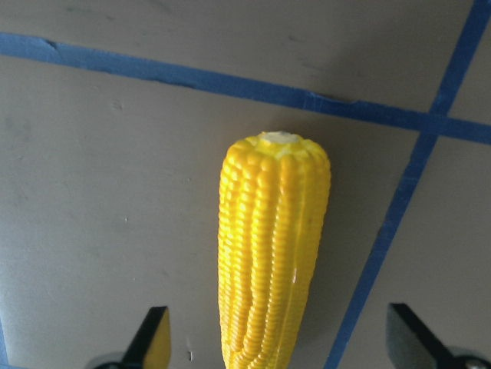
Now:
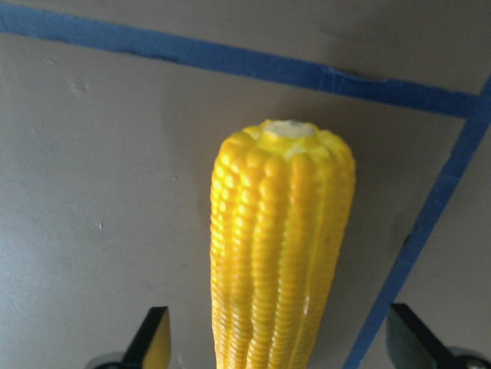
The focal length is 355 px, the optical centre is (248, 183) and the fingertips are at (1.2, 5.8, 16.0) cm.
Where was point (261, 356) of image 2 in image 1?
[258, 321]
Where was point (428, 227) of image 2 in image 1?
[396, 220]
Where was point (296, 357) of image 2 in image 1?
[287, 324]
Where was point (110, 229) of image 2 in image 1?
[133, 222]
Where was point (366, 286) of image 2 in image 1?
[347, 272]
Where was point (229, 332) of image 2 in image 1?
[233, 302]
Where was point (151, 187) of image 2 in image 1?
[169, 186]
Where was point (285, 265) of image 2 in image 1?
[276, 240]
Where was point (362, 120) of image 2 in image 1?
[338, 132]
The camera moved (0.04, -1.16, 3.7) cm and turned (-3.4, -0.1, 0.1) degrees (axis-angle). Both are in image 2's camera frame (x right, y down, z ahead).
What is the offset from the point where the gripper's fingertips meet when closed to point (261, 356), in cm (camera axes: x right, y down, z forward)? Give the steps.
In image 1: (258, 321)
Lens distortion: small
Corrected for the turn = (258, 321) rotated by (3.4, 0.1, -0.1) degrees = (259, 297)
Shift in y = 297 - 356 = -59 px
Pixels from centre = 297 - 183 = 114 px
Depth = (focal length * move down - pixels from centre * move ahead) / shift = (355 * (-1.16) - 114 * 3.7) / (-59) = (-411.8 - 421.8) / (-59) = -833.6 / (-59) = 14.1 cm
Right of the camera = (x - centre x) * depth / focal length = (261 - 248) * 14.1 / 355 = 0.5 cm
Down from the camera = (y - centre y) * depth / focal length = (356 - 183) * 14.1 / 355 = 6.9 cm
From the fingertips = (right, down, depth) - fingertips = (0.5, 6.9, 14.1) - (1.2, 5.8, 16.0) = (-0.7, 1.1, -1.9) cm
Would the fingertips close on that exact spot? yes
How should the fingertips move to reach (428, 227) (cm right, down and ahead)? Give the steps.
In image 1: (396, 220)
Lens distortion: small
Corrected for the turn = (396, 220) rotated by (3.4, 0.1, -0.1) degrees = (396, 199)
Shift in x = 396 - 428 = -32 px
Pixels from centre = 396 - 248 = 148 px
Depth = (focal length * move right - pixels from centre * move ahead) / shift = (355 * 0.04 - 148 * 3.7) / (-32) = (14.2 - 547.6) / (-32) = -533.4 / (-32) = 16.7 cm
Right of the camera = (x - centre x) * depth / focal length = (428 - 248) * 16.7 / 355 = 8.5 cm
Down from the camera = (y - centre y) * depth / focal length = (227 - 183) * 16.7 / 355 = 2.1 cm
From the fingertips = (right, down, depth) - fingertips = (8.5, 2.1, 16.7) - (1.2, 5.8, 16.0) = (7.3, -3.7, 0.7) cm
Would the fingertips close on that exact spot? no
